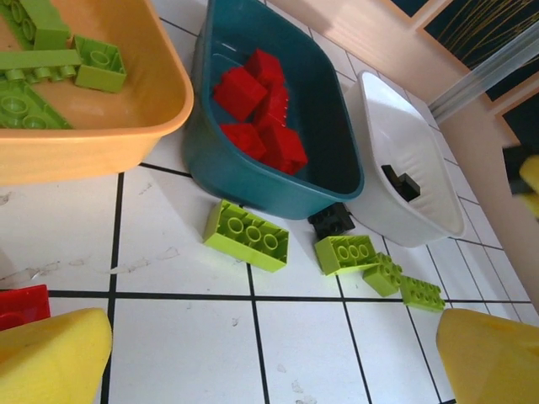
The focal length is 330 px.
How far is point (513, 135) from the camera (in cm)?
71.9
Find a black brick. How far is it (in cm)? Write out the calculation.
Pixel: (331, 220)
Edges: (315, 230), (350, 213)
Apparent size = sqrt((350 - 315)^2 + (230 - 213)^2) = 39 px
True size ≈ 3.7 cm
Distance from the camera = focal length * true size / apparent size = 330 * 3.7 / 39 = 31.3 cm
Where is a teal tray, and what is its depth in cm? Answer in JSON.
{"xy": [210, 160], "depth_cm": 23.9}
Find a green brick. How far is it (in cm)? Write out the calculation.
Pixel: (246, 236)
Edges: (208, 219), (287, 255)
Apparent size = sqrt((287 - 208)^2 + (255 - 219)^2) = 87 px
True size ≈ 6.7 cm
Distance from the camera = focal length * true size / apparent size = 330 * 6.7 / 87 = 25.4 cm
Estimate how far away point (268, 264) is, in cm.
26.0
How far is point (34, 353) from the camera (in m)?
0.067
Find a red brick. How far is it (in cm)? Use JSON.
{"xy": [21, 303], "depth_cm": 15.0}
